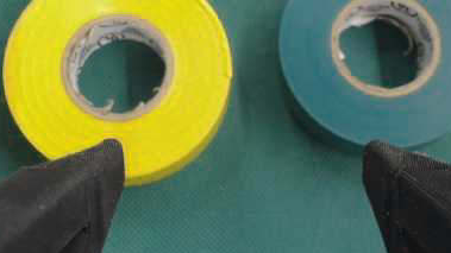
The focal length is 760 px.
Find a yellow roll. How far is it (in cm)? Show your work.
Position in the image: (102, 2)
Endpoints: (12, 33), (227, 103)
Size in pixels = sqrt((227 - 12)^2 + (103 - 33)^2) = 226 px
Physical size ≈ 7.4 cm
Depth = focal length * physical size / size in pixels = 760 * 7.4 / 226 = 24.9 cm
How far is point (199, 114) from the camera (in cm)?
24.2
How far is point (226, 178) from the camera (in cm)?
25.5
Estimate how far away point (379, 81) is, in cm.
26.5
